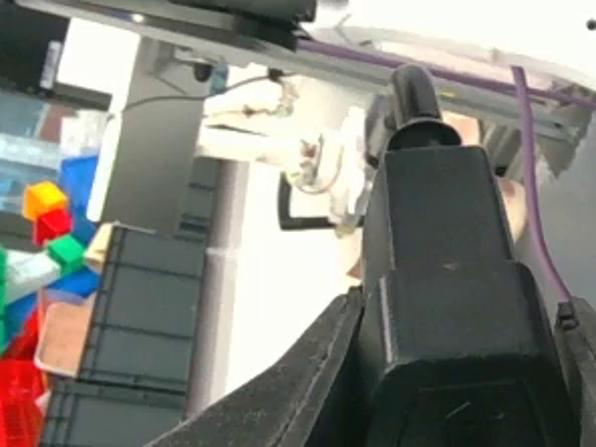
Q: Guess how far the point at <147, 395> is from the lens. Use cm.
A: 246 centimeters
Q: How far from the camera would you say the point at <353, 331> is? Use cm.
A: 13 centimeters
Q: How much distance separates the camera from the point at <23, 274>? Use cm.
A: 280 centimeters
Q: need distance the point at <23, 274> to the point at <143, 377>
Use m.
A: 0.56 meters
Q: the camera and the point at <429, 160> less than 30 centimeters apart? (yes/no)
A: yes
